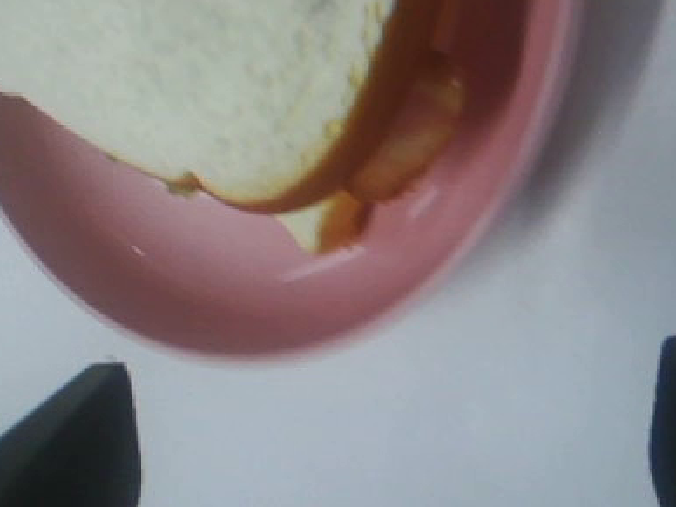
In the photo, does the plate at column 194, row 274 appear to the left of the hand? Yes
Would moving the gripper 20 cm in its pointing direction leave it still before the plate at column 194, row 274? No
